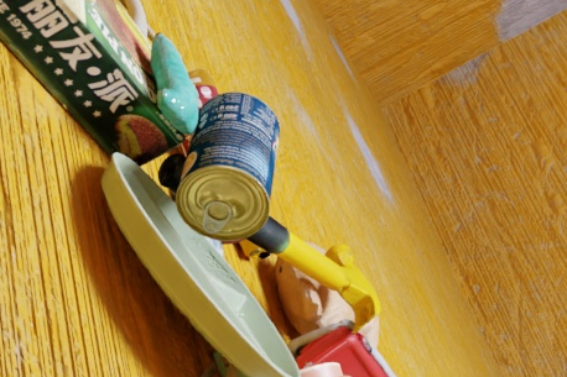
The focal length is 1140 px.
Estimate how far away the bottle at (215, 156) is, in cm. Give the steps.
Edge pixels: (220, 94), (220, 241)
Physical size ~ 14.6 cm
Apparent size = 241 - 94 = 147 px
Distance from the camera = focal length * physical size / apparent size = 1140 * 14.6 / 147 = 113.2 cm
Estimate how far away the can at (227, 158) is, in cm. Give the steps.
Edge pixels: (255, 96), (213, 238)
Physical size ~ 12.2 cm
Apparent size = sqrt((255 - 213)**2 + (238 - 96)**2) = 148 px
Distance from the camera = focal length * physical size / apparent size = 1140 * 12.2 / 148 = 94.0 cm
